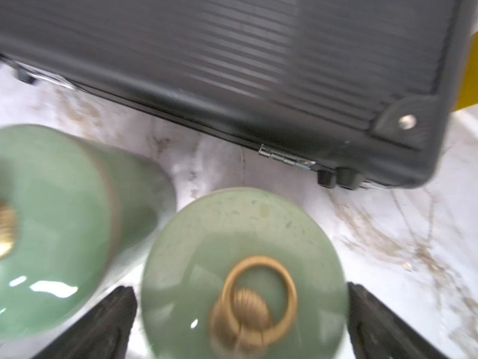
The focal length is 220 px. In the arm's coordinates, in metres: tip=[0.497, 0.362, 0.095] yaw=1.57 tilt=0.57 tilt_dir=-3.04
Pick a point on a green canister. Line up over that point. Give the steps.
Green canister: pixel (243, 299)
Where the gripper would land: (241, 296)
Error right in the picture ~ 0.003 m
Error up in the picture ~ 0.009 m
Picture right, in the arm's axes = (cos(yaw), sin(yaw)) = (cos(1.57), sin(1.57)) = (0.001, 1.000)
Picture up, in the arm's axes = (-sin(yaw), cos(yaw)) = (-1.000, 0.001)
Move = error right * picture right + error up * picture up = 0.003 * (0.001, 1.000) + 0.009 * (-1.000, 0.001) = (-0.009, 0.003) m
New position = tip + move = (0.497, 0.362) + (-0.009, 0.003) = (0.488, 0.365) m
Distance to move = sqrt((-0.009)**2 + 0.003**2) = 0.009 m
Lined up to begin with (within 0.02 m)? 0.009 < 0.02, so yes
